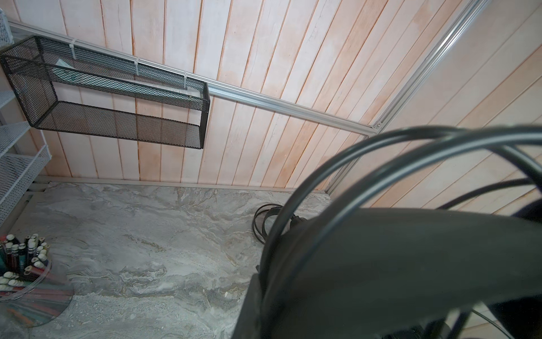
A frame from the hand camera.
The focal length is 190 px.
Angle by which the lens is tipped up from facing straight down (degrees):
55 deg
